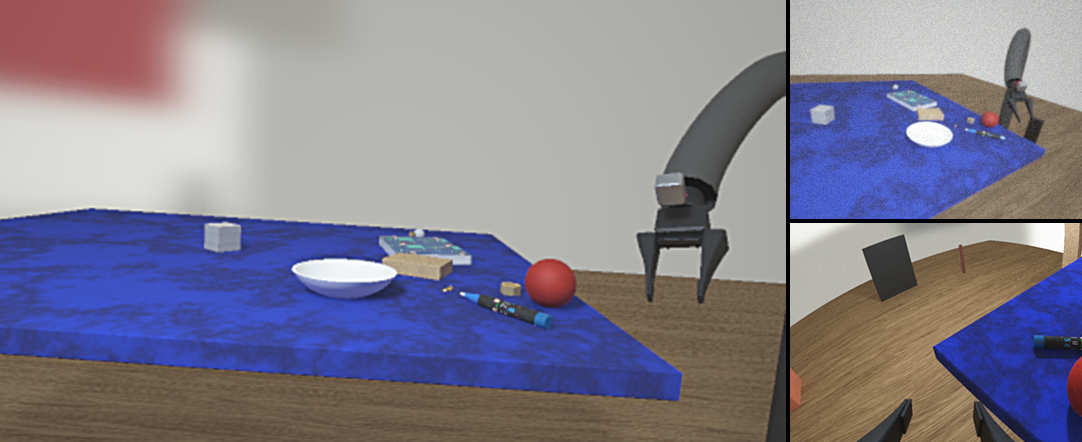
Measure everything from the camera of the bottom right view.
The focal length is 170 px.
Question: Must the jaws be moved left so they line up with the marker @ column 1068, row 342? True or false?
Answer: false

